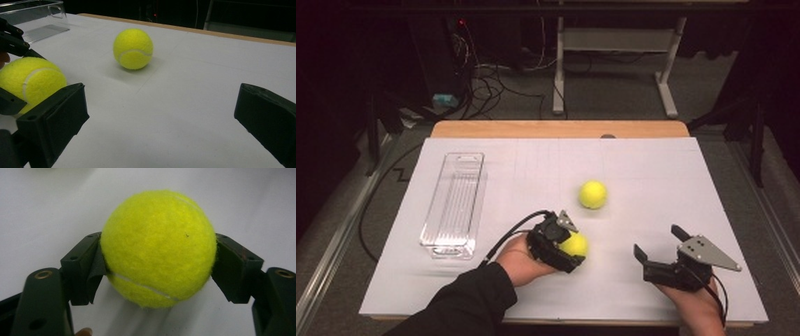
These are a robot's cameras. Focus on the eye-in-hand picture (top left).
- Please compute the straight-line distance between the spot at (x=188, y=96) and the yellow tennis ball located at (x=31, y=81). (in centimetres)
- approximately 18.3cm
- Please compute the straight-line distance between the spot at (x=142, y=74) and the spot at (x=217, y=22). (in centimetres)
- approximately 147.0cm
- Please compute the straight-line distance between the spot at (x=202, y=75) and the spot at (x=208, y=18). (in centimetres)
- approximately 143.7cm
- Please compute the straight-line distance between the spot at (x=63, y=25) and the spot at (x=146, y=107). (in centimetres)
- approximately 37.1cm
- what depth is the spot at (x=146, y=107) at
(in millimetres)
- approximately 193mm
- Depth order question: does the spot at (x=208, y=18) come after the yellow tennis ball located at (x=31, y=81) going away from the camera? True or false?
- true
